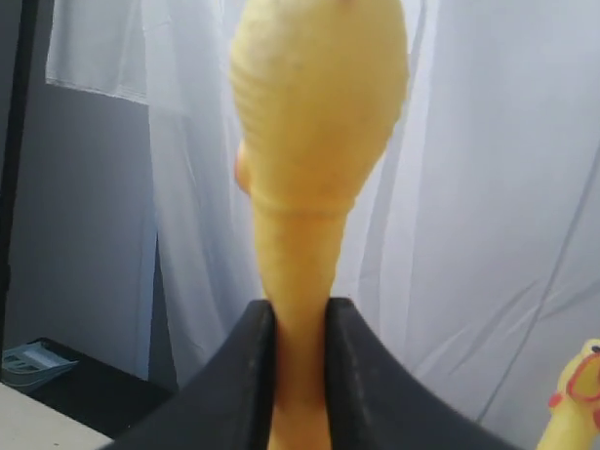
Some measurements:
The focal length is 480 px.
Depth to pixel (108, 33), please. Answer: 666 millimetres
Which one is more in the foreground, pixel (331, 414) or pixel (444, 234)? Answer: Pixel (331, 414)
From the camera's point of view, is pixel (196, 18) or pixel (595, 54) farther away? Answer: Pixel (196, 18)
